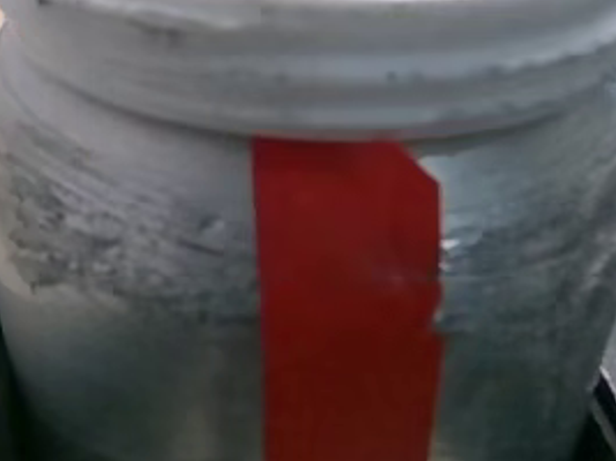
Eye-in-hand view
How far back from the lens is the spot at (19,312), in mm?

about 60 mm

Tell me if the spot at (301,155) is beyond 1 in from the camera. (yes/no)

yes

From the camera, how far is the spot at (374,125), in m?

about 0.052 m

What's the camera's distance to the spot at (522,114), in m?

about 0.055 m

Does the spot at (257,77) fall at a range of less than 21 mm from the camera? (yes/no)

no

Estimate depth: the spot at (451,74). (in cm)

about 5.2 cm

